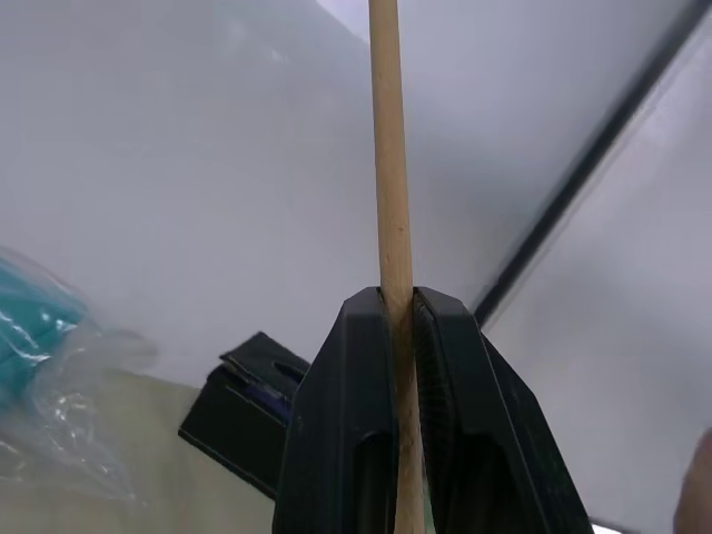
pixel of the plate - not in this picture
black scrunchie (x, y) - not in this picture
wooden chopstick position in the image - (385, 144)
